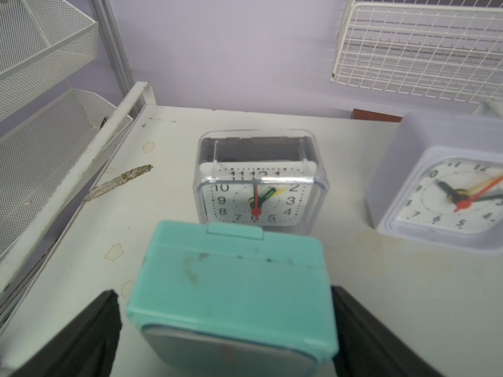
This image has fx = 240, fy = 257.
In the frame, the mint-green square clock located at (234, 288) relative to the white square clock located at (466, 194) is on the left.
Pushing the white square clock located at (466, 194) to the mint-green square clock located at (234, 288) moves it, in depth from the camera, closer
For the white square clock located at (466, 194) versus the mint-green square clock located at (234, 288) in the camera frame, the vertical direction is up.
